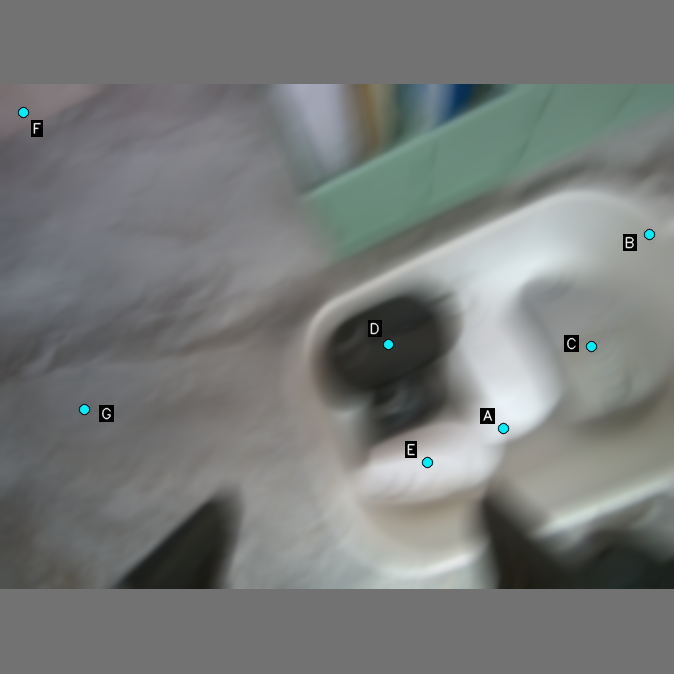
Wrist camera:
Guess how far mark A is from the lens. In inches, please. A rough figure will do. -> 7in
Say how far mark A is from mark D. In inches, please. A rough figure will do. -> 4in
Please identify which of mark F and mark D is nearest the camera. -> mark D
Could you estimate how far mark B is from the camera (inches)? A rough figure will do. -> 6in
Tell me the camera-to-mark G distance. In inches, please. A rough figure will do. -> 12in
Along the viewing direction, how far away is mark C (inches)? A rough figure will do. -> 7in
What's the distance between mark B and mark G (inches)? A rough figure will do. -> 19in
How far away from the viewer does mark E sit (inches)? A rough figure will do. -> 7in
